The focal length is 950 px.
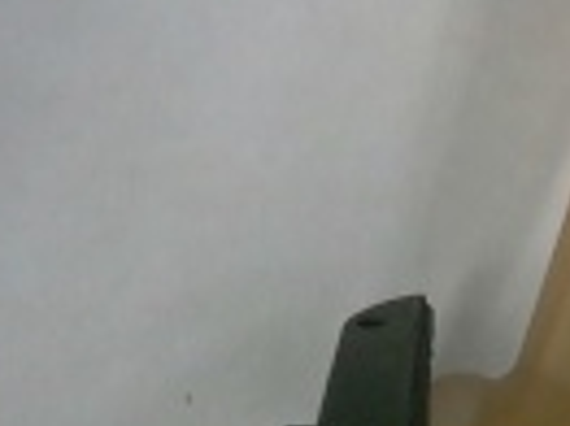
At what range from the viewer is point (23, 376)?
12.6cm

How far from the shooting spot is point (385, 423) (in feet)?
0.243

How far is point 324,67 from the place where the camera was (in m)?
0.126

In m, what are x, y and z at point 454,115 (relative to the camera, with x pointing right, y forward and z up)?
(0.022, 0.123, 0.013)

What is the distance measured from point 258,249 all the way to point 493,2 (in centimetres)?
4.4

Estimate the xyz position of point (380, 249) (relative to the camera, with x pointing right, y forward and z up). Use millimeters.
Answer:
(13, 122, -5)

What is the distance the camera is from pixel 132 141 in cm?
12.8

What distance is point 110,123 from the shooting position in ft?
0.423

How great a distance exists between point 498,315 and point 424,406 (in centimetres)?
4.3

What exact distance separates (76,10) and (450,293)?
0.060 m

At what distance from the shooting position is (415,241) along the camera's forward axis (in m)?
0.121

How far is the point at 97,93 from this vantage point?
0.129 m

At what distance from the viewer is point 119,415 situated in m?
0.124

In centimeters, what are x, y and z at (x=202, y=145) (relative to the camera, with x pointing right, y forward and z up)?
(-1.0, 12.7, 0.8)

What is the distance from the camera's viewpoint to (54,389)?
0.126m
